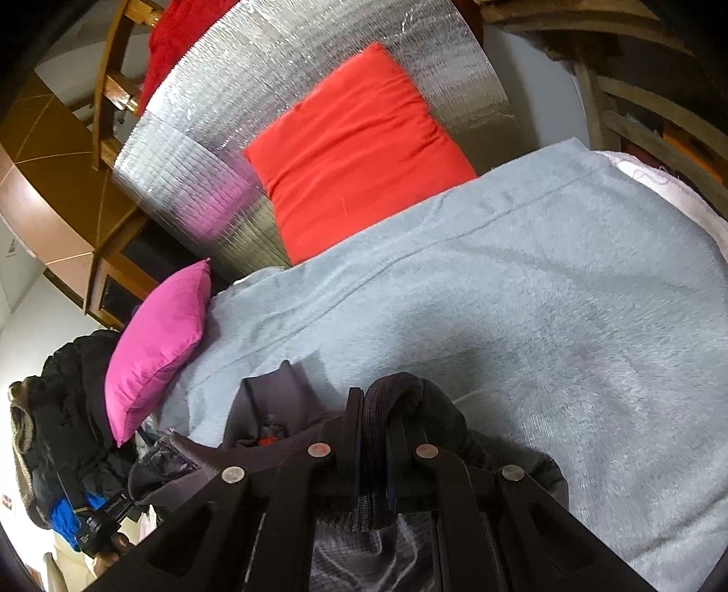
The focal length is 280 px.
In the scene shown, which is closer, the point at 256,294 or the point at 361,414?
the point at 361,414

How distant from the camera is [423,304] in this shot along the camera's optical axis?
28.8cm

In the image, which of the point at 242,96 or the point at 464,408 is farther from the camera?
the point at 242,96

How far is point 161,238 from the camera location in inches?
29.20

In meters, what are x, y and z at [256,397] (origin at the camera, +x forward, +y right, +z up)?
(0.321, -0.136, -0.099)

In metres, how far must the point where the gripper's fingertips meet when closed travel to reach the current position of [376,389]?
0.019

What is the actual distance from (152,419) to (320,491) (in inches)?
30.99

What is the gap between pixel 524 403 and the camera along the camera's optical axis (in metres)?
0.178

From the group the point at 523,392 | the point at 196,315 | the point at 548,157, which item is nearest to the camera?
the point at 523,392

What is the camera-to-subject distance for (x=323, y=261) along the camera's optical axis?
427 millimetres

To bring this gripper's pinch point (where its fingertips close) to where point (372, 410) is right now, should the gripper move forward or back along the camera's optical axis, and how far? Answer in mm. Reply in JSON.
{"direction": "back", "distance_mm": 25}

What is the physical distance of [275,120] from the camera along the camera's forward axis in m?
0.504

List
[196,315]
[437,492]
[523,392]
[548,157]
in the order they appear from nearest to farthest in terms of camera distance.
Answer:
[437,492] → [523,392] → [548,157] → [196,315]

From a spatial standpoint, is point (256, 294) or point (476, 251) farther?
point (256, 294)

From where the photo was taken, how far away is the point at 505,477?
0.209ft

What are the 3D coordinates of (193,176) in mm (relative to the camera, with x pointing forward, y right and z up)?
(591, -474, 388)

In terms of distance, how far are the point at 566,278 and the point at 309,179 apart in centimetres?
46.3

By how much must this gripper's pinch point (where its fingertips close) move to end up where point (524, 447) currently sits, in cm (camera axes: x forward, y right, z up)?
(2.9, 10.9, -5.3)

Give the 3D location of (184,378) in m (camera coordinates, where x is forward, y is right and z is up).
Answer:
(0.472, -0.369, -0.122)

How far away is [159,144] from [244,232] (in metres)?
0.392

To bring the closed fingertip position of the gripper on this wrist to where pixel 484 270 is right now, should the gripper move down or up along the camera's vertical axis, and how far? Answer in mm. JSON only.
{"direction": "up", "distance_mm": 84}

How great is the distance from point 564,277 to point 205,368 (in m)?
0.539

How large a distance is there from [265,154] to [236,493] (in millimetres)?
647

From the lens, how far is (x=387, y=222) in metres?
0.390

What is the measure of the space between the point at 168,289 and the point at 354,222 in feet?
1.419

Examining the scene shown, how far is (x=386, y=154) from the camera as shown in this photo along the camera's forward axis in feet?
1.392

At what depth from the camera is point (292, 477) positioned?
0.066m
